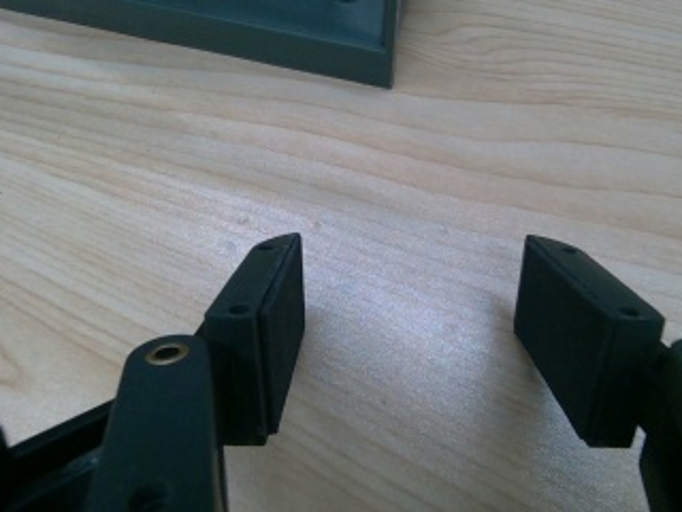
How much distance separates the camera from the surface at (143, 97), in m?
about 0.152 m
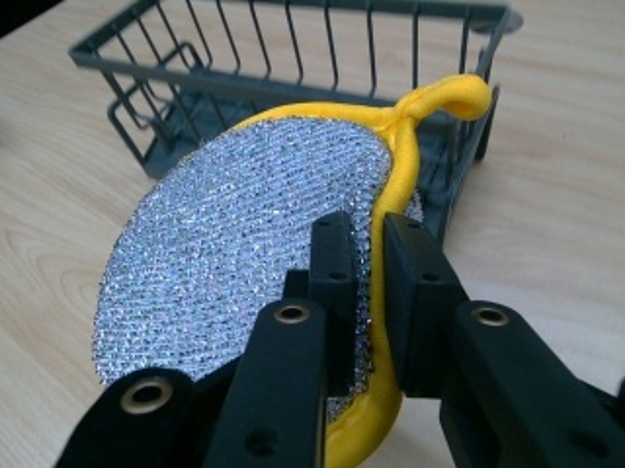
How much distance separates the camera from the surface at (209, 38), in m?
about 0.447 m
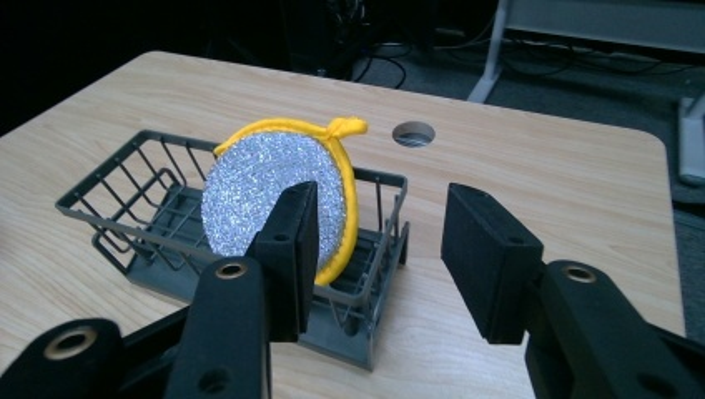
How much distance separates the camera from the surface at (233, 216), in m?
about 0.238 m
